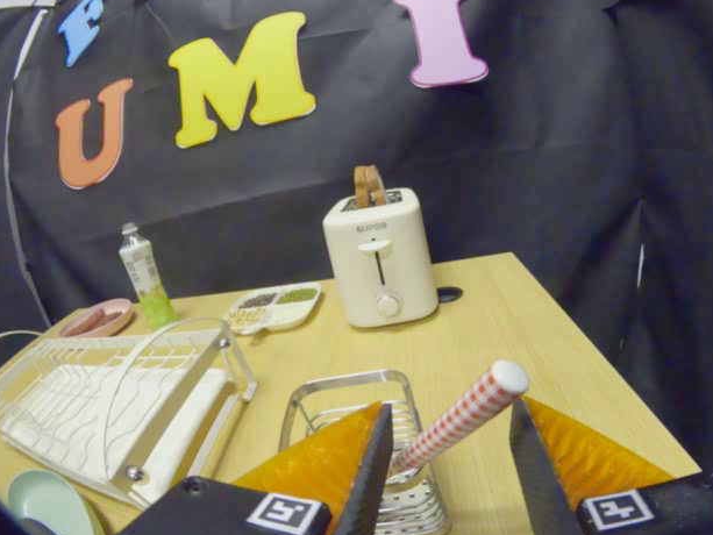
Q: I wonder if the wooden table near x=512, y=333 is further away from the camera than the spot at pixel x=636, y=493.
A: yes
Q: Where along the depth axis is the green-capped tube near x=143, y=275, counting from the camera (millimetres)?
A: That's 565 mm.
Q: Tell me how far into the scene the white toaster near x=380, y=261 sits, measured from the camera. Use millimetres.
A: It's 432 mm away.
